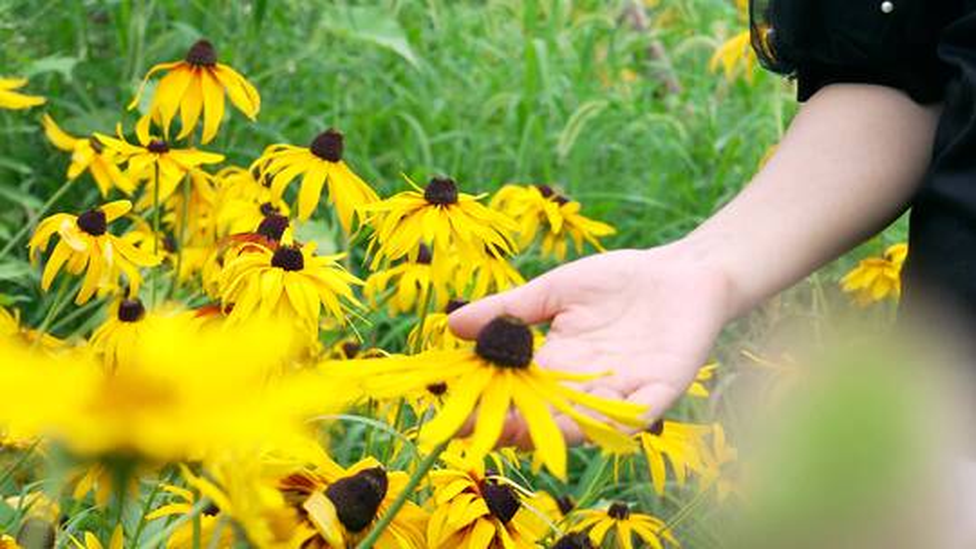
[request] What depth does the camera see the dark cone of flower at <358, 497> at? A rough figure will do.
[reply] 78cm
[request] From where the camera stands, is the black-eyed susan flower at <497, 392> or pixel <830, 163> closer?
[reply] the black-eyed susan flower at <497, 392>
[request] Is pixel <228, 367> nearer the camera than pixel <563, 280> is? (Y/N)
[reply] Y
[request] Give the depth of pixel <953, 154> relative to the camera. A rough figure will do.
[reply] 93cm
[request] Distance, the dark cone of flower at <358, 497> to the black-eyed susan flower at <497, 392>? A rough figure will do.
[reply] 9cm
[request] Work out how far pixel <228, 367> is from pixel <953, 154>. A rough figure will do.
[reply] 45cm
